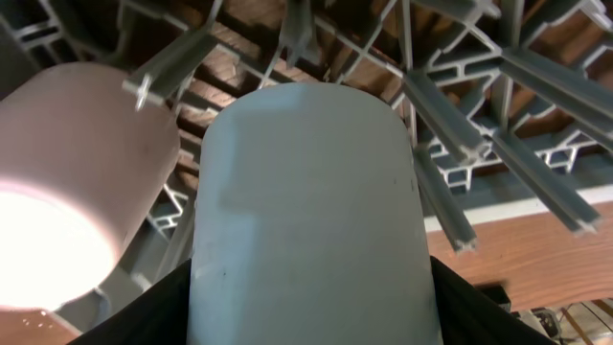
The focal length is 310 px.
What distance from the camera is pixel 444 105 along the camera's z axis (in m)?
0.140

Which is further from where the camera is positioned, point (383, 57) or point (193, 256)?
point (383, 57)

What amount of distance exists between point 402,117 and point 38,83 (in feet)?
0.610

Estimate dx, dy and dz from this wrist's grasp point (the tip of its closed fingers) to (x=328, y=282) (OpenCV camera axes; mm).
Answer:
(5, -12, -30)

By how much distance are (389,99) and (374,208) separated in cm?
14.4

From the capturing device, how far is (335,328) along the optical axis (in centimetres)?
6.3

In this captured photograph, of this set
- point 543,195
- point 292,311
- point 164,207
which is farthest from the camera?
point 164,207

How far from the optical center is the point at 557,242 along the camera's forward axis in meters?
0.285

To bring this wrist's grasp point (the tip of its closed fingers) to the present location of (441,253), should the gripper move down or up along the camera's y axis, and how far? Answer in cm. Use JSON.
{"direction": "down", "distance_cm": 4.3}

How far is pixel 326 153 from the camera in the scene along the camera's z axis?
74 millimetres

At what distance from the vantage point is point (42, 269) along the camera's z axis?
0.096 meters

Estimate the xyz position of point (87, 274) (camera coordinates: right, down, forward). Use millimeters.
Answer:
(-70, 34, 100)

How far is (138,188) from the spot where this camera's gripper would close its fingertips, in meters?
0.073

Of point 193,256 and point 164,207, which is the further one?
point 164,207

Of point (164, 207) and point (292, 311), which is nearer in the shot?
point (292, 311)

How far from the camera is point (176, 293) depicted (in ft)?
0.250

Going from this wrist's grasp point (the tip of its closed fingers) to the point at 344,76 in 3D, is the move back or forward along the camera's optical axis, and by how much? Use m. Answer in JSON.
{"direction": "forward", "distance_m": 0.076}

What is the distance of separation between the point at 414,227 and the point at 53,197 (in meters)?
0.100

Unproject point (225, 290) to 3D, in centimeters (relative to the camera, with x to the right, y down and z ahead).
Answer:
(-1.7, 2.7, 6.9)

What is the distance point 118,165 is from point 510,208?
24.2cm

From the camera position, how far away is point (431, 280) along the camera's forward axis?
7.8 centimetres

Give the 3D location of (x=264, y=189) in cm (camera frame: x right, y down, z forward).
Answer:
(-0.9, 0.4, 7.3)

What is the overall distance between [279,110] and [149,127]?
0.277 ft

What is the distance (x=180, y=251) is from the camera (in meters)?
0.192

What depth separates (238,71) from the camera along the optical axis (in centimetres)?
19.1

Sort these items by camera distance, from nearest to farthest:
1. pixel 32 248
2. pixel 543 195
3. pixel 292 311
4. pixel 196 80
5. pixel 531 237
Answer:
pixel 292 311 → pixel 32 248 → pixel 543 195 → pixel 196 80 → pixel 531 237

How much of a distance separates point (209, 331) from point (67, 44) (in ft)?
0.583
